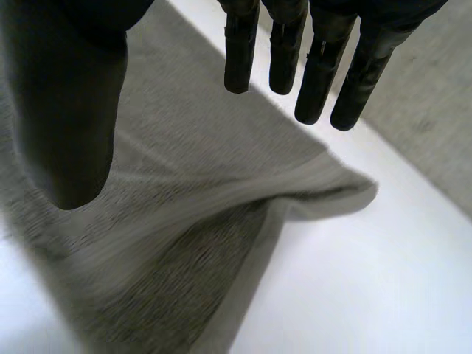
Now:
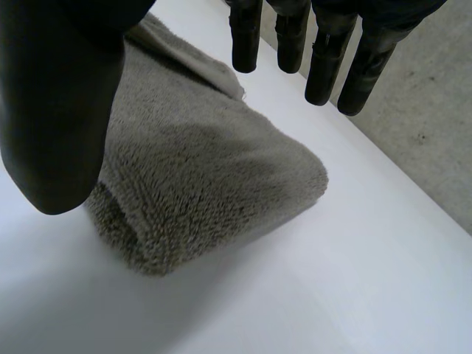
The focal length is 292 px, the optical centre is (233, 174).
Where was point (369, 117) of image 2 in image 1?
[371, 105]
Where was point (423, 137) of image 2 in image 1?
[426, 125]
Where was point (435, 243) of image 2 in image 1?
[426, 235]
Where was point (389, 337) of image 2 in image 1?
[344, 329]
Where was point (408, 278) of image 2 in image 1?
[382, 272]
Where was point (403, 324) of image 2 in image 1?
[364, 316]
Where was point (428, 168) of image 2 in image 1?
[431, 156]
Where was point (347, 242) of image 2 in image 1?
[316, 238]
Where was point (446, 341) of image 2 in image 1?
[410, 332]
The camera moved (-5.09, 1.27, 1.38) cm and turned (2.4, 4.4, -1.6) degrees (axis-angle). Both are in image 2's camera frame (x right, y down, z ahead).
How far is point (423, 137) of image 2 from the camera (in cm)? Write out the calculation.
Same point in image 1: (426, 125)
Lens distortion: small
Without the rotation = (426, 125) rotated by (-2.4, -4.4, 1.6) degrees = (395, 144)
Parallax in x = 395 - 423 = -28 px
Pixels from centre = 395 - 233 = 162 px
Depth = (focal length * move right - pixels from centre * move ahead) / parallax = (292 * (-5.09) - 162 * 1.38) / (-28) = (-1486.28 - 223.56) / (-28) = -1709.84 / (-28) = 61.1 cm
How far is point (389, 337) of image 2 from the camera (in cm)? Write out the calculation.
Same point in image 1: (344, 329)
Lens distortion: small
Without the rotation = (344, 329) rotated by (-2.4, -4.4, 1.6) degrees = (317, 344)
Parallax in x = 317 - 389 = -72 px
Pixels from centre = 317 - 233 = 84 px
Depth = (focal length * move right - pixels from centre * move ahead) / parallax = (292 * (-5.09) - 84 * 1.38) / (-72) = (-1486.28 - 115.92) / (-72) = -1602.2 / (-72) = 22.3 cm
